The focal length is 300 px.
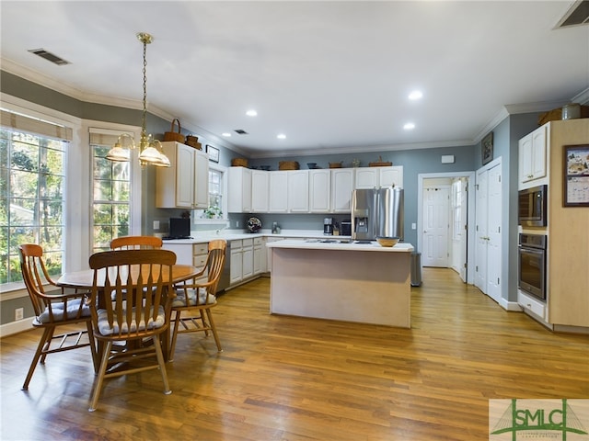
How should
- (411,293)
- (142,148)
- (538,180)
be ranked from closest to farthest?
(142,148), (538,180), (411,293)

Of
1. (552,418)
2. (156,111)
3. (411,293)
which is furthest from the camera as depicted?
(411,293)

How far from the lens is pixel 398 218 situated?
5.39 meters

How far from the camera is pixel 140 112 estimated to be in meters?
3.95

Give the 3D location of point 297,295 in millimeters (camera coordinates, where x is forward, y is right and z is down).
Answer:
(3707, 40, 932)

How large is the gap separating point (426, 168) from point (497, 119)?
1579 mm

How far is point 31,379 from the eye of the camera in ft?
7.14

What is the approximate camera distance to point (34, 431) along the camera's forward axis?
1.66m

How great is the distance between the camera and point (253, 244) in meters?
5.71

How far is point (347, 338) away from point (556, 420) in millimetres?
1596

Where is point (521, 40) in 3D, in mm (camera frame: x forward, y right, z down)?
(2504, 1905, -1511)

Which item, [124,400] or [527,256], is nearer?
[124,400]

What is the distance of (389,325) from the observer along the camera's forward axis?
335 cm

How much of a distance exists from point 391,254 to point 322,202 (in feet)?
9.49

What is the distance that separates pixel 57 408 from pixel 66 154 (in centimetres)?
287

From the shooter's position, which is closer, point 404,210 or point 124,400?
point 124,400

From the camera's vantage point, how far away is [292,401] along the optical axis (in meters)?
1.95

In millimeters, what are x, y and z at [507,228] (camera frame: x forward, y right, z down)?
(4031, 2880, 106)

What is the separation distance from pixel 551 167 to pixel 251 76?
335 cm

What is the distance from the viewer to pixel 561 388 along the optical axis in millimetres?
2117

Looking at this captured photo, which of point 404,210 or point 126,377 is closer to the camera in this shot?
point 126,377

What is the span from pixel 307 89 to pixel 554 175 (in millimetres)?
2837

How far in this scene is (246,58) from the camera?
2.82 m
